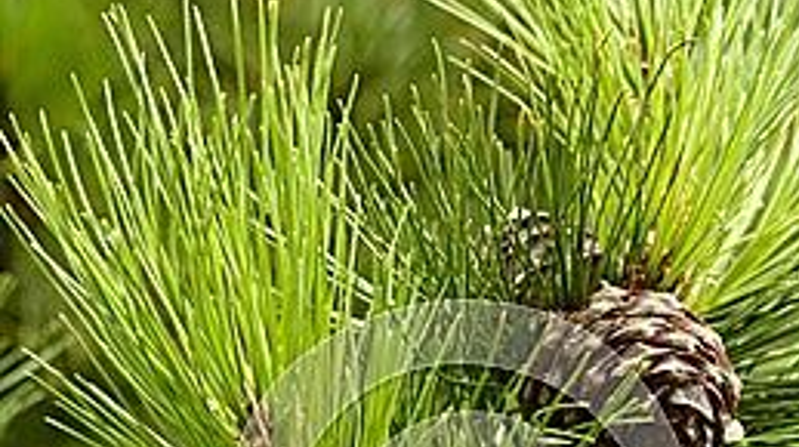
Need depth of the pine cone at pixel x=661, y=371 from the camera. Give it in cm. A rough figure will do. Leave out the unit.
93
